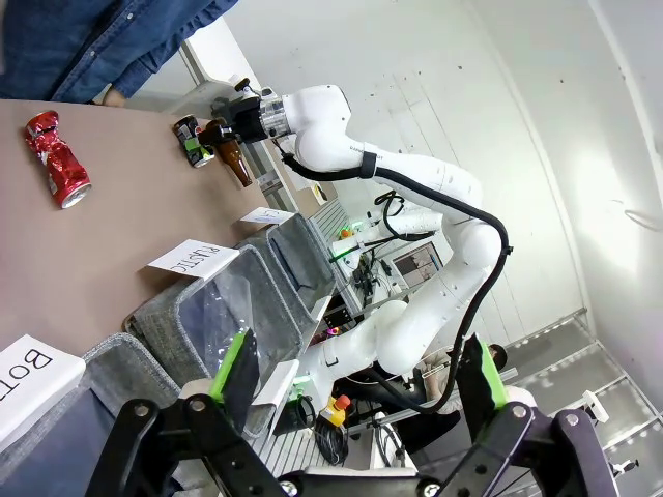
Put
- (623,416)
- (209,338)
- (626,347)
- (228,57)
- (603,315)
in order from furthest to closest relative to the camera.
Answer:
(603,315)
(626,347)
(623,416)
(228,57)
(209,338)

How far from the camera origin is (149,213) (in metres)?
0.58

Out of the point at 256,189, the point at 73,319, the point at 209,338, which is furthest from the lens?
the point at 256,189

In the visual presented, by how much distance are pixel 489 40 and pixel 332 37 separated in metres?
1.51

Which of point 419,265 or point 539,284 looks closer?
point 419,265

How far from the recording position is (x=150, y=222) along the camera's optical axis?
57.9cm

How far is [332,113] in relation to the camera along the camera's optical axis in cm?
68.9

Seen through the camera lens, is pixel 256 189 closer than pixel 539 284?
Yes

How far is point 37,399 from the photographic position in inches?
8.58

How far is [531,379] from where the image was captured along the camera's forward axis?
3365mm

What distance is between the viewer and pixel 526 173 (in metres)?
3.22

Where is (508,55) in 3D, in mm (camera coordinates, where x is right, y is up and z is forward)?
(1623, 1827, 2855)

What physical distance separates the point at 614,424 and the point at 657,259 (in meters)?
1.54

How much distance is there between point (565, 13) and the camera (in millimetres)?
1859

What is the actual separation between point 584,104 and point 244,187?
2.64 meters

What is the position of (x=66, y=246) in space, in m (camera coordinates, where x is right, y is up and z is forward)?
(-0.338, 0.009, 0.397)

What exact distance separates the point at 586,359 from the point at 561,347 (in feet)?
1.17

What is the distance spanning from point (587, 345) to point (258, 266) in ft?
13.48

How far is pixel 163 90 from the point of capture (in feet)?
7.34

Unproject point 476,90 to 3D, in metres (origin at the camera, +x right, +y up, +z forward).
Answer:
(1.348, 1.526, 3.107)

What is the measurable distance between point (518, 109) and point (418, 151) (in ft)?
3.54

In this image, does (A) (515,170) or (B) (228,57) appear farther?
(A) (515,170)

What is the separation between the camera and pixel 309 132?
27.16 inches
